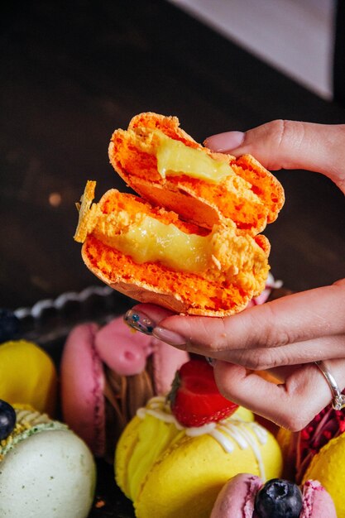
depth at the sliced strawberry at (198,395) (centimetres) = 37.1
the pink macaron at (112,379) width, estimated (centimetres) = 4.7
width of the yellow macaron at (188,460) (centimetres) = 5.7
